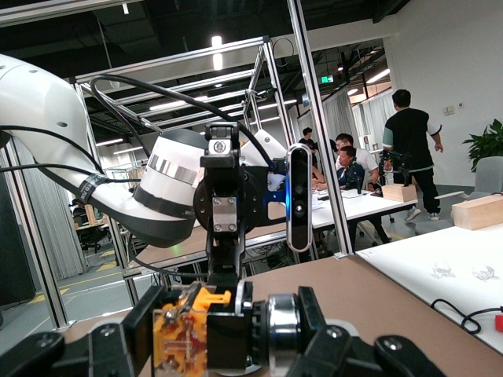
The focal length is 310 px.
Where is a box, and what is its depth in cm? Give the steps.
Position in the image: (481, 212)
Endpoints: (476, 199), (482, 227)
Apparent size = √((482 − 476)² + (227 − 199)²) = 29 px
Real size ≈ 11.6 cm
Distance from the camera = focal length × real size / apparent size = 310 × 11.6 / 29 = 124.0 cm
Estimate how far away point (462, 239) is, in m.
1.15
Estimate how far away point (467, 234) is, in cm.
118.8
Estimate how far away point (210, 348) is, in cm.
13.0
